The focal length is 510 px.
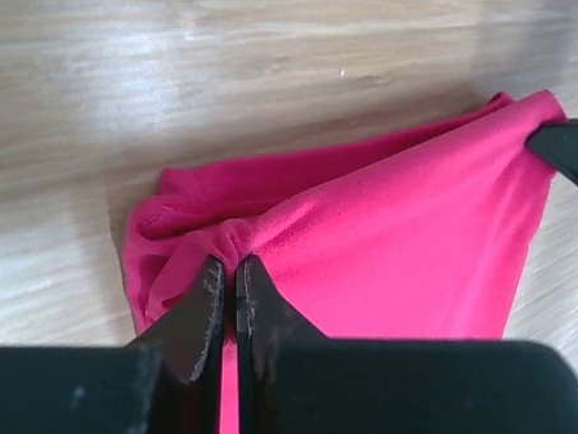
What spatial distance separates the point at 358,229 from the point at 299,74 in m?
0.064

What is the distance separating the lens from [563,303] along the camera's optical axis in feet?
1.640

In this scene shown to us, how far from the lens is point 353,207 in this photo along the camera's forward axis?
0.189 m

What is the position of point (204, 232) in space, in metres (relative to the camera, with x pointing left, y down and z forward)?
(0.027, 0.005, 0.156)

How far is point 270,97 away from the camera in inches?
7.17

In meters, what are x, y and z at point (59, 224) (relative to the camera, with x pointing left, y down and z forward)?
(0.071, 0.002, 0.151)

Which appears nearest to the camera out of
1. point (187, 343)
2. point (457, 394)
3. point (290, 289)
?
point (457, 394)

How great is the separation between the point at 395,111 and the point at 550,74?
0.435 ft

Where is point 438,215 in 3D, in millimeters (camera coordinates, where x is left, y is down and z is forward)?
(-67, -1, 235)

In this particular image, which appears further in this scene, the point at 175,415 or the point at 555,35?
the point at 555,35

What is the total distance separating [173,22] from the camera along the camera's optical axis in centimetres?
14.7

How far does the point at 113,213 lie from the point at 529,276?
0.356 meters

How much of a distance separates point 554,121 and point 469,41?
60mm

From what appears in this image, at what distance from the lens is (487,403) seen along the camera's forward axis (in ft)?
0.110

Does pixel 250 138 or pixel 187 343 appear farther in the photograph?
pixel 250 138

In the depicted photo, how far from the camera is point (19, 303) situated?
153 millimetres

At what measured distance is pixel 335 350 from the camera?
3.5 centimetres

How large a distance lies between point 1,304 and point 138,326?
0.048 m

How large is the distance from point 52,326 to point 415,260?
0.158 metres

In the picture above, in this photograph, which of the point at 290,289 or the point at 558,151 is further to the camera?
the point at 558,151

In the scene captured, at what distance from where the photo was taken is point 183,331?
85mm

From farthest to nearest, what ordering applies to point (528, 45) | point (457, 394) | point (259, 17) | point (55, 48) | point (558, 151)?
point (528, 45) → point (558, 151) → point (259, 17) → point (55, 48) → point (457, 394)

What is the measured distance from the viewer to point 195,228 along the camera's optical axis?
168 millimetres
